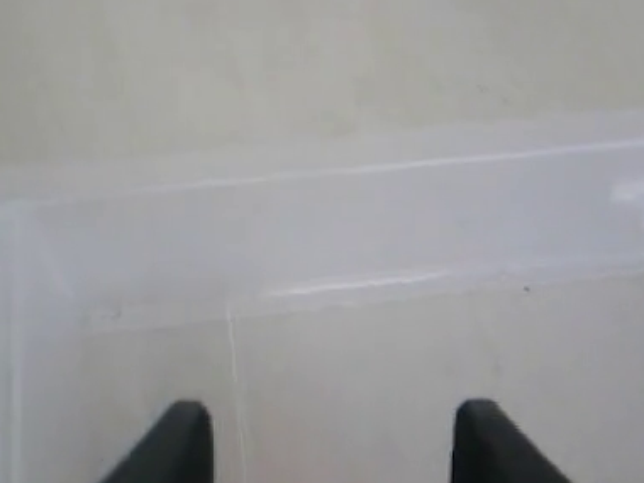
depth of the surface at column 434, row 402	8.6 inches
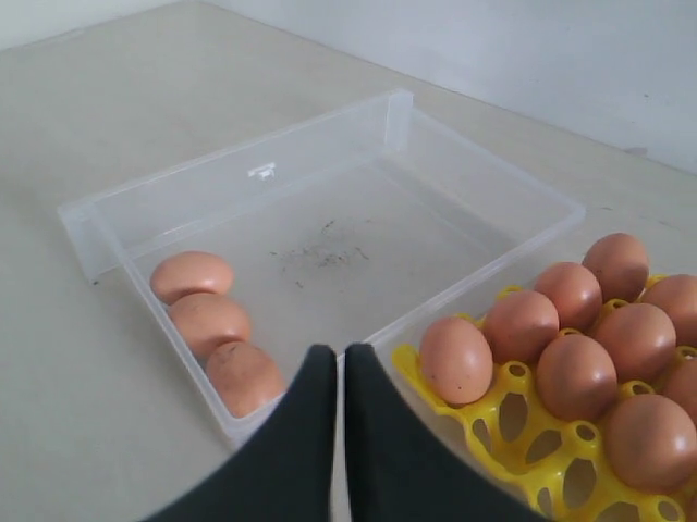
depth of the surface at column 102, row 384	14.6 inches
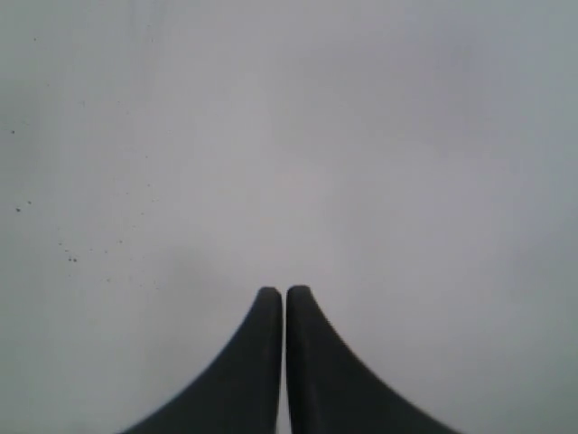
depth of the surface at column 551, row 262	25.4 inches
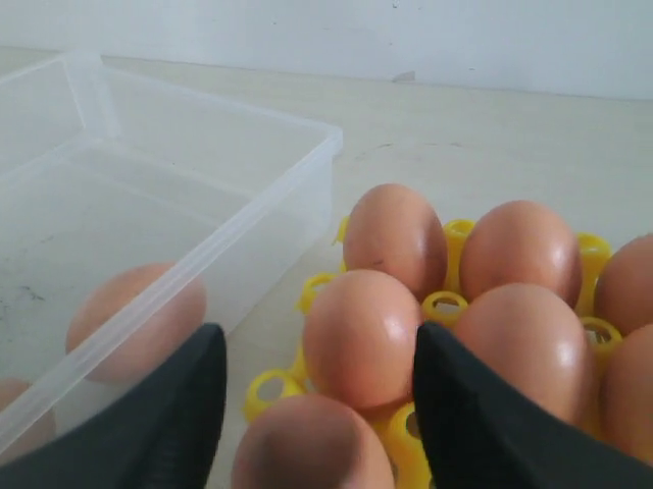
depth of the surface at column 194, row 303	7.9 inches
